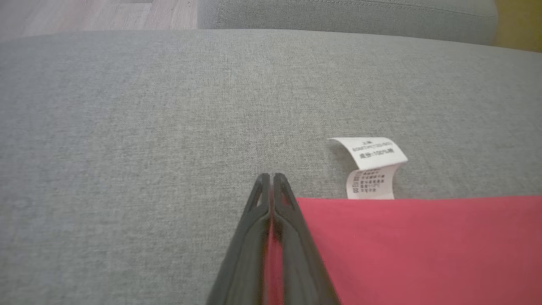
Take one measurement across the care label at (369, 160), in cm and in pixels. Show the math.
Real size ≈ 3.4 cm
Edge pixels: (369, 137), (369, 198)
Apparent size = 198 − 137 = 61 px
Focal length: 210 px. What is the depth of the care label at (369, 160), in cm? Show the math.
Depth = focal length × real size / apparent size = 210 × 3.4 / 61 = 11.7 cm
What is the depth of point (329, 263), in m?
0.091
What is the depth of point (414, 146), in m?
0.125
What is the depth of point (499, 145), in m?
0.131
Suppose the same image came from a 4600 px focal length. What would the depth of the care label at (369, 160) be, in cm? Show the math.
Depth = focal length × real size / apparent size = 4600 × 3.4 / 61 = 256.4 cm
